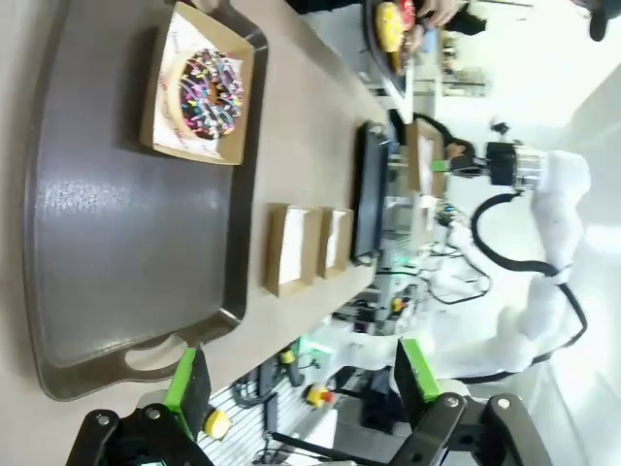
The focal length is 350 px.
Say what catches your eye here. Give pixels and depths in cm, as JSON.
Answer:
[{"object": "boxed sprinkled donut", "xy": [211, 91], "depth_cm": 32.3}, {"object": "tray", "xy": [115, 243], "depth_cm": 28.4}]

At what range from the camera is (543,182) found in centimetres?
58.8

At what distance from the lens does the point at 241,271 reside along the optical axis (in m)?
0.44

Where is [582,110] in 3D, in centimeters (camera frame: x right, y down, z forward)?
(335.2, -156.1, 316.0)

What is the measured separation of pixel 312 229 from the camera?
26.04 inches

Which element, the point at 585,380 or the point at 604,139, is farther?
the point at 604,139

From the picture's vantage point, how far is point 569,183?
0.56m

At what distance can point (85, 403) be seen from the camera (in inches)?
9.99

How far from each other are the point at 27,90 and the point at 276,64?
0.38m

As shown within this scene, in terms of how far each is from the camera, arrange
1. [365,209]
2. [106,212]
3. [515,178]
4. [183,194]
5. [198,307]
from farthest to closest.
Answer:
[365,209] > [515,178] > [198,307] > [183,194] > [106,212]

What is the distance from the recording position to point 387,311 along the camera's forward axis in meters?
2.64

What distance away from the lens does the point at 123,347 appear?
298 millimetres

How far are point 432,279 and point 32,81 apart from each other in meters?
2.56

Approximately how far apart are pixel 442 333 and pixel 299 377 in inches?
76.65

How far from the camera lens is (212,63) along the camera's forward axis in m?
0.30

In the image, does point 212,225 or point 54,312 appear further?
point 212,225

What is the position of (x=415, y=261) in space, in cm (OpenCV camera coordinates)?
(94.8, 21.5, 303.2)

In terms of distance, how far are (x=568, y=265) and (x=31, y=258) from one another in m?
0.85
